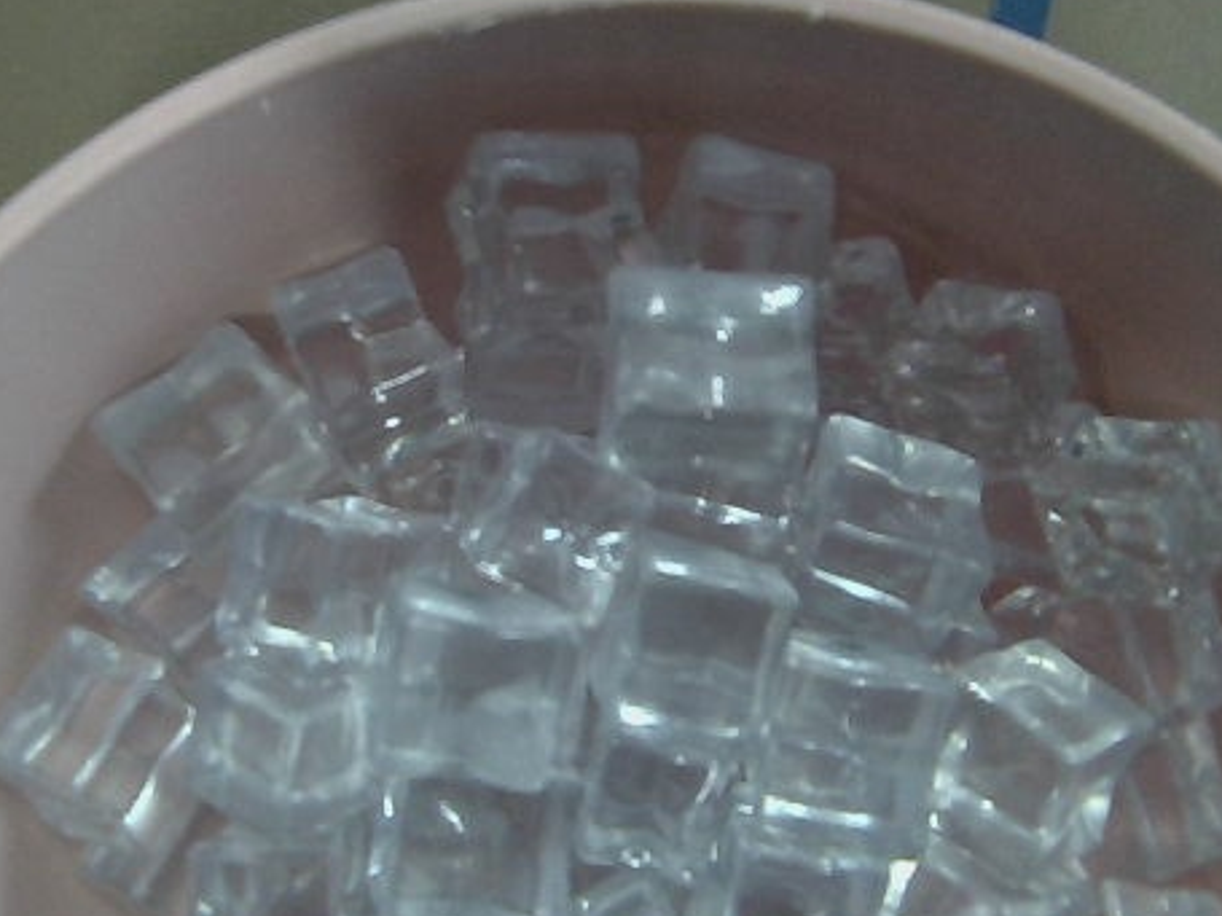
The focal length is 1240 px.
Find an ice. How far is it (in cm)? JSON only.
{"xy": [710, 415], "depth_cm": 15.4}
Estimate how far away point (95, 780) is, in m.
0.174
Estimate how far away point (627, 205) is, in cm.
16.2
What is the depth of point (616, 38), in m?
0.127
